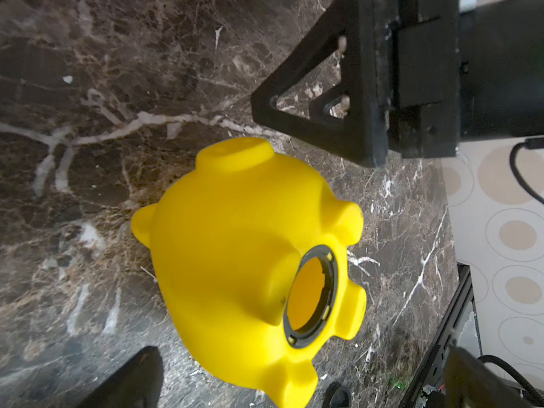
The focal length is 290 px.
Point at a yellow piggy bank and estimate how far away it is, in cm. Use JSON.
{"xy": [233, 255], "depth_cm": 10.7}
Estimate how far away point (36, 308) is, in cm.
13.6
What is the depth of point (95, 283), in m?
0.153
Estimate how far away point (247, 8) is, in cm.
23.1
